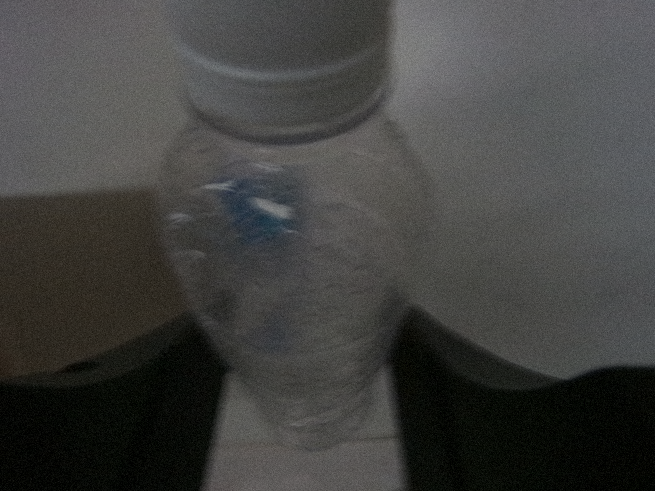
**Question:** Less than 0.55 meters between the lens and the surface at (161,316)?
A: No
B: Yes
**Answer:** B

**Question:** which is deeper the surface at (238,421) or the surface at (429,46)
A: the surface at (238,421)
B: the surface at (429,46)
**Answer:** A

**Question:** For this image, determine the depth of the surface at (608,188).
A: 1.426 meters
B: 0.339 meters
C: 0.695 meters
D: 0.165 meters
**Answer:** B

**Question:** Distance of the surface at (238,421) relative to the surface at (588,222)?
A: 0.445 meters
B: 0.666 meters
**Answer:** A

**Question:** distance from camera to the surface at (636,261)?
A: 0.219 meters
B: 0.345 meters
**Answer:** B

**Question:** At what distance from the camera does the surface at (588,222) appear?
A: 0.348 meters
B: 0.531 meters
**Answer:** A

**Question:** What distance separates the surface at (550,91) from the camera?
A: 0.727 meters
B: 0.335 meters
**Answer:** B

